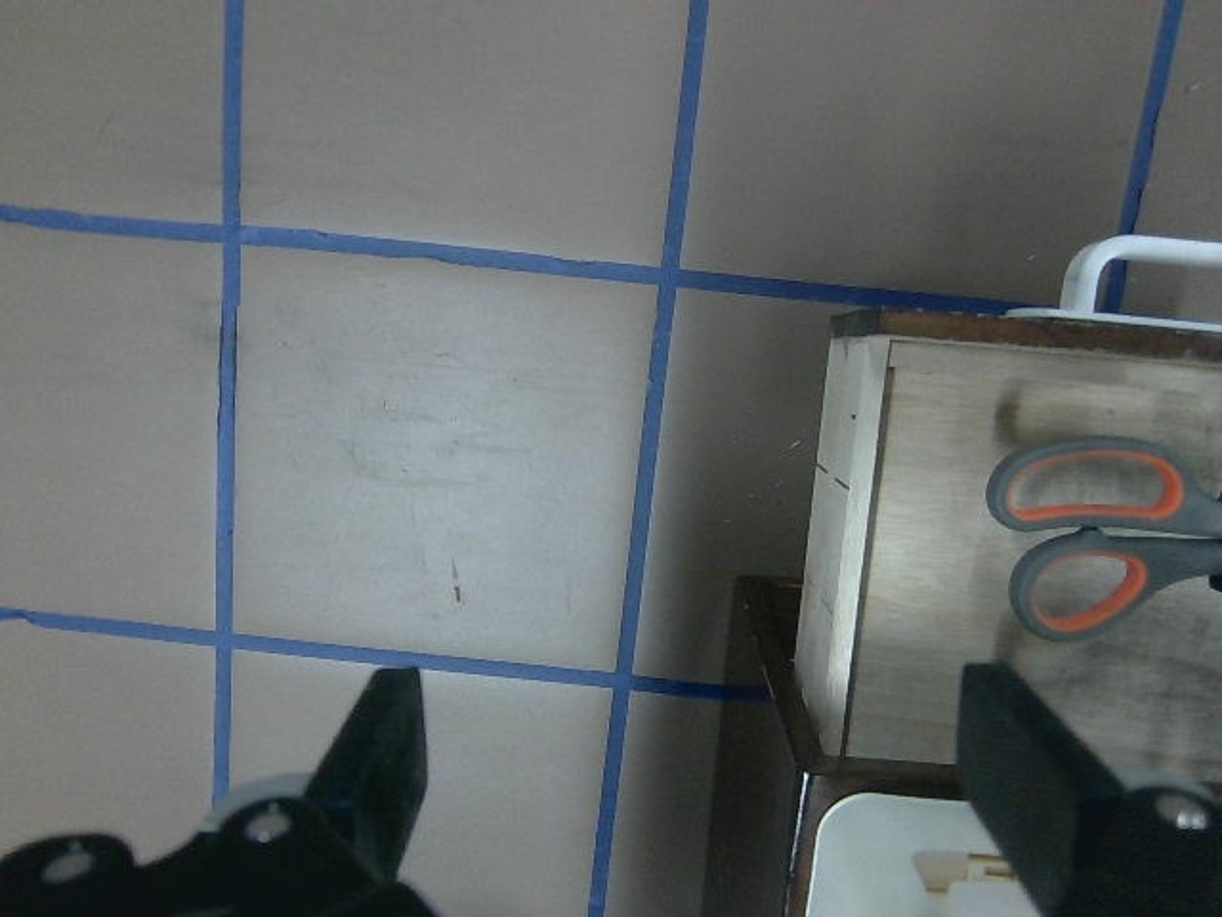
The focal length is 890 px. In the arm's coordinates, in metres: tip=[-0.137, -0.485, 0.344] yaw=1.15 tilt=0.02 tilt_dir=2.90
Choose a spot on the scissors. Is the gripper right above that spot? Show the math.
Scissors: pixel (1180, 507)
Going straight down, the gripper lands at: (664, 411)
Error right in the image ~ 0.211 m
Error up in the image ~ -0.026 m
Image right, in the arm's axes = (cos(yaw), sin(yaw)) = (cos(1.15), sin(1.15)) = (0.408, 0.913)
Image up, in the arm's axes = (-sin(yaw), cos(yaw)) = (-0.913, 0.408)
Move = error right * image right + error up * image up = 0.211 * (0.408, 0.913) + (-0.026) * (-0.913, 0.408) = (0.110, 0.182) m
Goal = tip + move = (-0.137, -0.485) + (0.110, 0.182) = (-0.027, -0.303) m
Distance to move = sqrt(0.110**2 + 0.182**2) = 0.213 m
Lined up (within 0.02 m)? 0.213 >= 0.02, so no
